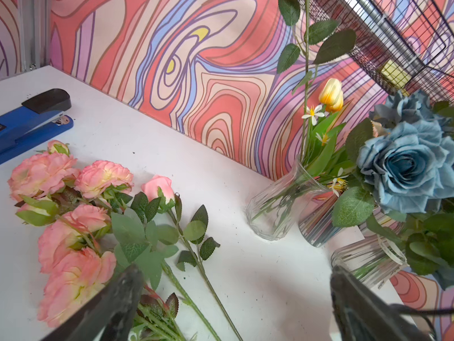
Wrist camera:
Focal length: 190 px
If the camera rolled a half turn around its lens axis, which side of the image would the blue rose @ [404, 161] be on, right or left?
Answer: Left
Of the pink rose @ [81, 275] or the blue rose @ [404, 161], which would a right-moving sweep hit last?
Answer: The blue rose
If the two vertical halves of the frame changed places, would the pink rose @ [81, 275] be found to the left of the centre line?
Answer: No
